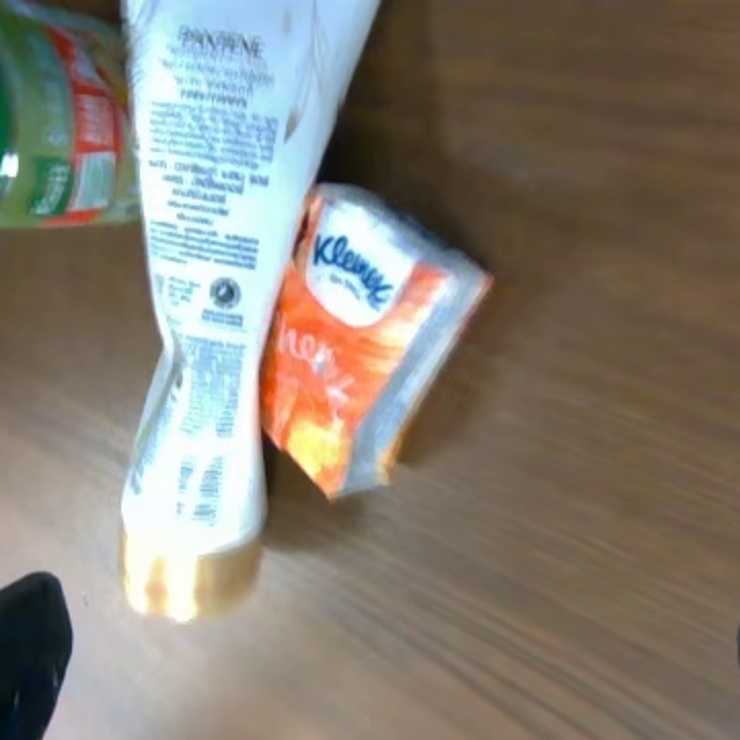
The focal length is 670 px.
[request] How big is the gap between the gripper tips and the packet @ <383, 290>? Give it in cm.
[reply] 9.2 cm
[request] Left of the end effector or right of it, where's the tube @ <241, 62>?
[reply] left
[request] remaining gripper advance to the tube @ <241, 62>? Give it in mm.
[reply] 117 mm
